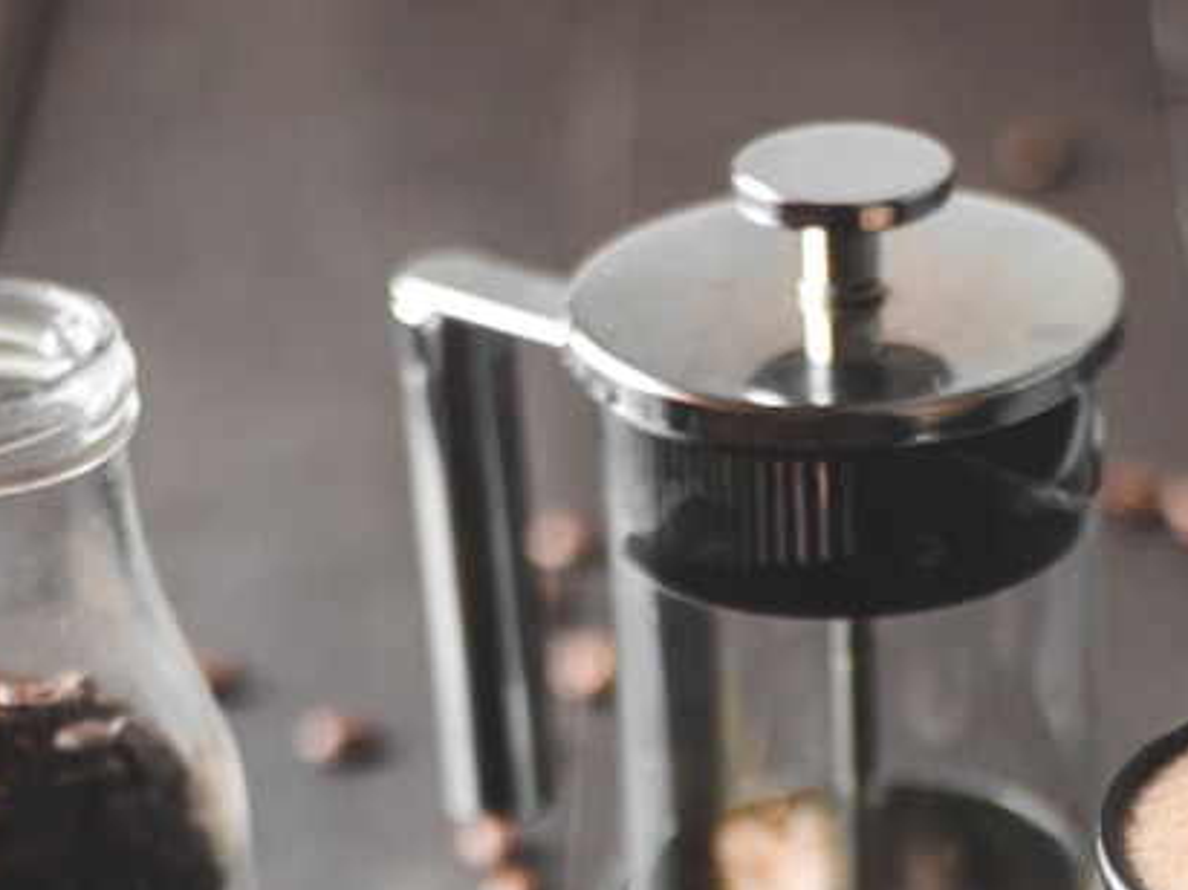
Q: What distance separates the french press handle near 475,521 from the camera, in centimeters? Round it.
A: Approx. 84cm.
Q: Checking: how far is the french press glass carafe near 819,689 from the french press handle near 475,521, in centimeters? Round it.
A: Approx. 6cm.
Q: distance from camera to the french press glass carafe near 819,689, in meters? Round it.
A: Approx. 0.86m.
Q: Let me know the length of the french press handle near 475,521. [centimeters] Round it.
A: Approx. 8cm.
